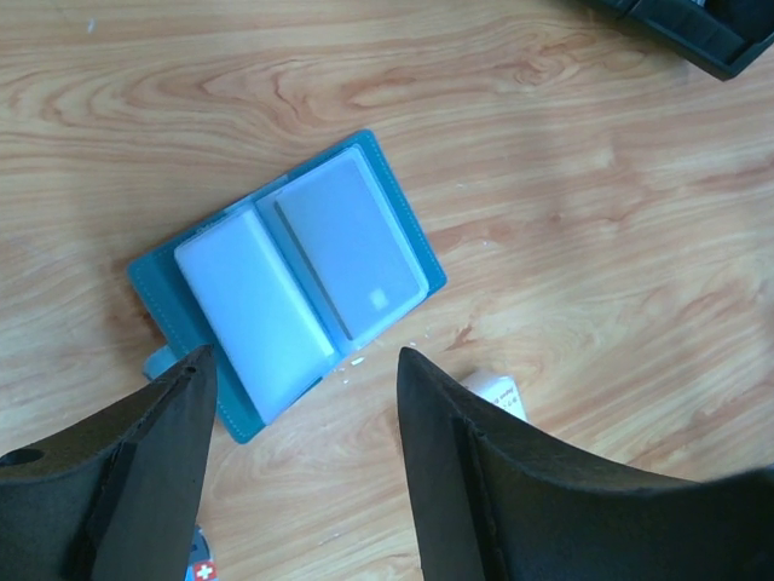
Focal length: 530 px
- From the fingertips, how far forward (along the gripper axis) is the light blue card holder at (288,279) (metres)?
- Around 0.098 m to go.
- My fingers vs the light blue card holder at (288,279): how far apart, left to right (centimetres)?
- Just about 1.0 cm to the left.
